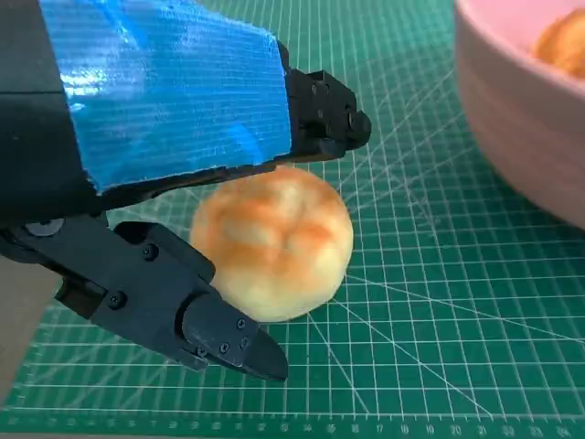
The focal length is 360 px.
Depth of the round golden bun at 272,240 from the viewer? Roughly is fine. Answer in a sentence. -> From the viewpoint of this photo, the round golden bun at 272,240 is 142 mm away.
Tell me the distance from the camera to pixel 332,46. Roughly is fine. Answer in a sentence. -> Relative to the camera, pixel 332,46 sits at a depth of 311 mm.
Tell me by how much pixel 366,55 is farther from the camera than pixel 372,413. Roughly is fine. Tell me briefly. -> The extra depth of pixel 366,55 over pixel 372,413 is 153 mm.
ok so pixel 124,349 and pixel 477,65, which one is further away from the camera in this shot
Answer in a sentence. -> In terms of distance to the camera, between pixel 124,349 and pixel 477,65 the larger belongs to pixel 124,349.
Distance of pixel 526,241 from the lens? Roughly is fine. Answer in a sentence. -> The estimated depth of pixel 526,241 from the camera is 179 mm.
